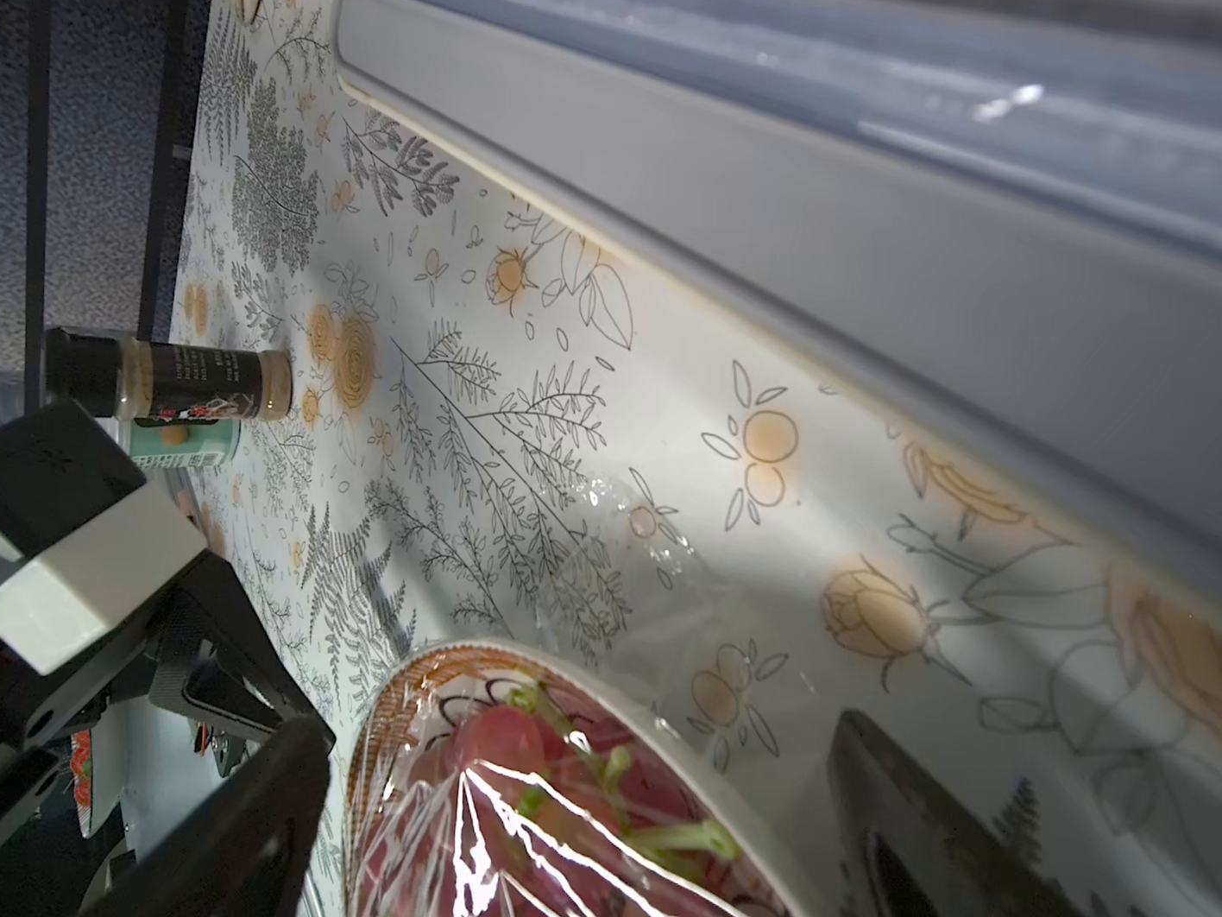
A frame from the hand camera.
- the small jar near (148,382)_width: 4 cm.
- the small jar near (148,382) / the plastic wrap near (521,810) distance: 28 cm.
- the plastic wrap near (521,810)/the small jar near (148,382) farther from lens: The small jar.
